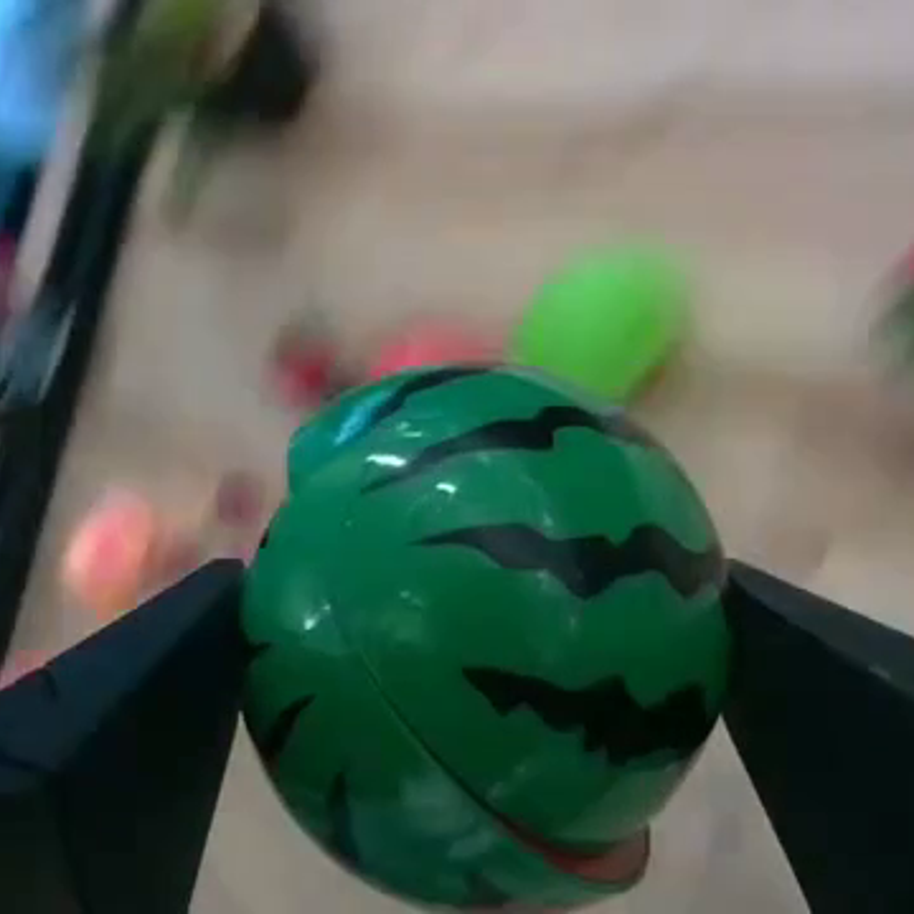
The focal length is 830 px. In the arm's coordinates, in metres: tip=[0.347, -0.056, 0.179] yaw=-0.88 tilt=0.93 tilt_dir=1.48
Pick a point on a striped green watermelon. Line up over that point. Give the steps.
Striped green watermelon: pixel (483, 666)
Going straight down, the gripper lands at: (496, 596)
Gap right in the picture ≈ 0.017 m
Gap up in the picture ≈ -0.009 m
Picture right, in the arm's axes = (cos(yaw), sin(yaw)) = (cos(-0.88), sin(-0.88)) = (0.637, -0.771)
Picture up, in the arm's axes = (-sin(yaw), cos(yaw)) = (0.771, 0.637)
Move = gap right × picture right + gap up × picture up = 0.017 × (0.637, -0.771) + (-0.009) × (0.771, 0.637) = (0.004, -0.019) m
Target = tip + move = (0.347, -0.056) + (0.004, -0.019) = (0.351, -0.075) m
Length of the move = √(0.004² + (-0.019)²) = 0.019 m
Lined up to begin with (within 0.02 m)? 0.019 < 0.02, so yes
